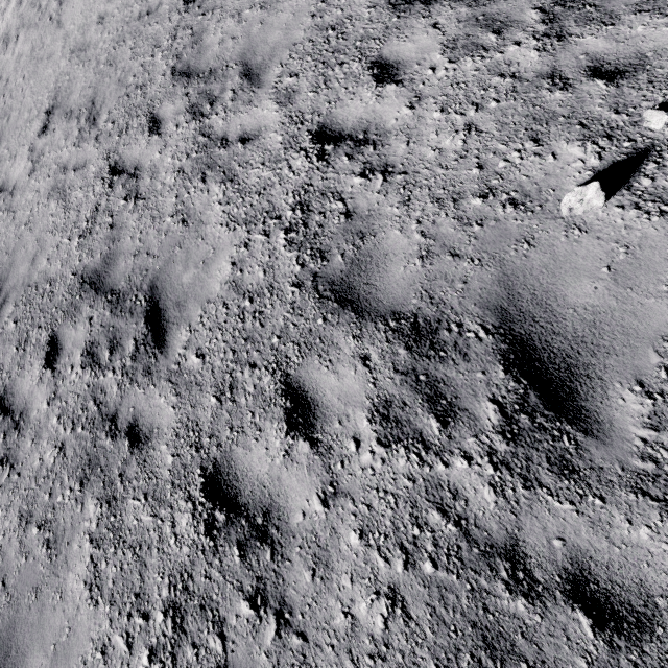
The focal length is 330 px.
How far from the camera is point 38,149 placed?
7.46 meters

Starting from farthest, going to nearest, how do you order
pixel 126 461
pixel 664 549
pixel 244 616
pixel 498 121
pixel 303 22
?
pixel 303 22, pixel 126 461, pixel 498 121, pixel 244 616, pixel 664 549

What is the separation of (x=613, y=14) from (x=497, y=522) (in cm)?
461

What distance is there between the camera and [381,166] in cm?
364

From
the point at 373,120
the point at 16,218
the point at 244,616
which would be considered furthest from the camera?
the point at 16,218

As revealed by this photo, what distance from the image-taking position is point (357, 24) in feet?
14.9

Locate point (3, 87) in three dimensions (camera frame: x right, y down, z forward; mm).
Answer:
(-9798, -7321, 9906)

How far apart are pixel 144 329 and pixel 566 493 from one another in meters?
4.53

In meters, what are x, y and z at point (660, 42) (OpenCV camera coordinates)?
(2.81, -2.52, 2.88)

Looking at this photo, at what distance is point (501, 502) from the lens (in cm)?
224

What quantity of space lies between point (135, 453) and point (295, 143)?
13.6ft

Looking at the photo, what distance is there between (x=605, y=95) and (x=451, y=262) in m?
1.97

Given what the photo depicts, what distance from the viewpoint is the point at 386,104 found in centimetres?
388

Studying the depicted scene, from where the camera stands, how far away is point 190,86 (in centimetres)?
576

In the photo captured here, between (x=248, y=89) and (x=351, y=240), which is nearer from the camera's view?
(x=351, y=240)

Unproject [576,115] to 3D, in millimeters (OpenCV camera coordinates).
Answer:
(2158, -1945, 2971)

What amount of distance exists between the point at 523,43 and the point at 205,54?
5260 mm

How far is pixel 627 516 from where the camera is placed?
1986mm

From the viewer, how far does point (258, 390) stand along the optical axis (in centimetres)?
327

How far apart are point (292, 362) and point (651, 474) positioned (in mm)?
2673

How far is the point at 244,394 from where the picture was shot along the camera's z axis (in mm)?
3314

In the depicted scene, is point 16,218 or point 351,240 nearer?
point 351,240

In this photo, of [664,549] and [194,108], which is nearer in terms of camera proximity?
[664,549]
